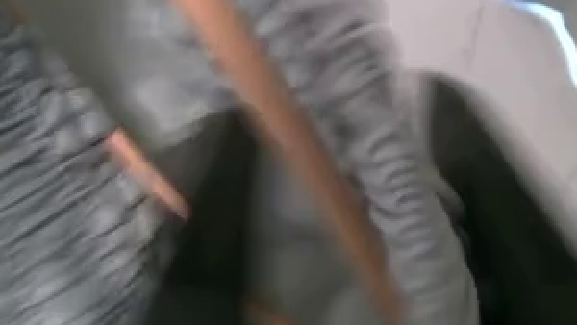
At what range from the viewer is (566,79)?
133.7 cm

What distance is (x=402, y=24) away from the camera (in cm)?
127.7

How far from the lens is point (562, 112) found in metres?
1.313

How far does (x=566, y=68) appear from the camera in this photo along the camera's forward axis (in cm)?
134.4
